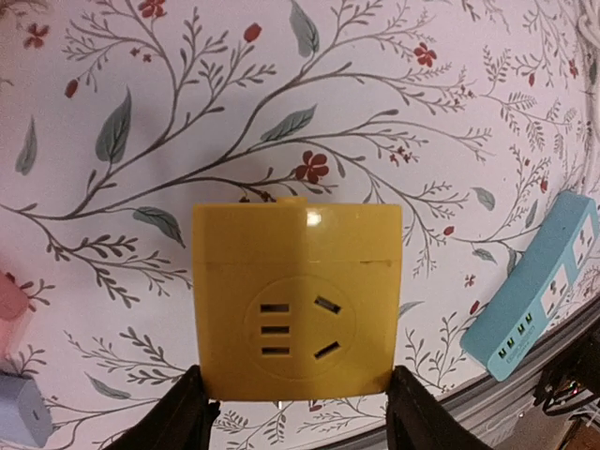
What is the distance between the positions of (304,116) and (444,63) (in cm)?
8.9

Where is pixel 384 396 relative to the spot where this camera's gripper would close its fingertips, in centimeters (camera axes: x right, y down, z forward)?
(6.0, 6.9, 10.0)

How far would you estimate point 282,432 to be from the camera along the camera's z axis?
0.582 ft

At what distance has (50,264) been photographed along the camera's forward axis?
11.9cm

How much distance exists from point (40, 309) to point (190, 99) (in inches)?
5.04

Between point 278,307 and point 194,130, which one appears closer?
point 278,307

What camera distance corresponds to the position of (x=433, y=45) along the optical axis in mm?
145

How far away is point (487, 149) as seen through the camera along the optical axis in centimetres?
16.9

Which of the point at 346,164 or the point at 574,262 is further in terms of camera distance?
the point at 574,262

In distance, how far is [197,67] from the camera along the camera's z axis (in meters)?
0.120

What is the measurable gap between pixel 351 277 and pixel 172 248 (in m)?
0.086

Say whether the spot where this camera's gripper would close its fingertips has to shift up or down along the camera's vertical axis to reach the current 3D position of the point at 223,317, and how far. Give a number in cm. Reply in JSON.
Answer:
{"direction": "up", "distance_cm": 2.7}

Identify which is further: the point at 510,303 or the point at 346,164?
the point at 510,303

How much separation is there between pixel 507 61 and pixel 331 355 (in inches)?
8.11

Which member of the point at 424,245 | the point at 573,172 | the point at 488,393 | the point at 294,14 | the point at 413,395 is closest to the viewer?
the point at 413,395

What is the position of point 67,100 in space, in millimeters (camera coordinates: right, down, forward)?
(-99, -52, 107)

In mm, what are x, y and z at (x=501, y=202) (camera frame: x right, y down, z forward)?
(134, -12, 182)

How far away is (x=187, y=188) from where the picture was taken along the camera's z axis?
0.131 m

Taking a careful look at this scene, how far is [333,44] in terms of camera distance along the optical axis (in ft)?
0.434

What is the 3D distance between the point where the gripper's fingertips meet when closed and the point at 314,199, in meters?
0.083

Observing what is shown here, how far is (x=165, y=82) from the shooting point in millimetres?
118

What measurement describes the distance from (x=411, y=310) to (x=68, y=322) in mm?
190

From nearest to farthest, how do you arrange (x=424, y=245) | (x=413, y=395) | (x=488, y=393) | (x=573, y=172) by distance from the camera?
1. (x=413, y=395)
2. (x=424, y=245)
3. (x=573, y=172)
4. (x=488, y=393)

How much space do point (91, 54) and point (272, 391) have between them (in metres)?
0.147

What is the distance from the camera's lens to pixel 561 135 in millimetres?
190

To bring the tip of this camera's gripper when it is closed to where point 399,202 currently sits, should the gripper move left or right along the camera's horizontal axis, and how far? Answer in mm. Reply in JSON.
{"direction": "right", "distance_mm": 53}

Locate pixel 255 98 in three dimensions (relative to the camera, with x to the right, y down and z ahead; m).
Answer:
(-0.018, -0.052, 0.129)
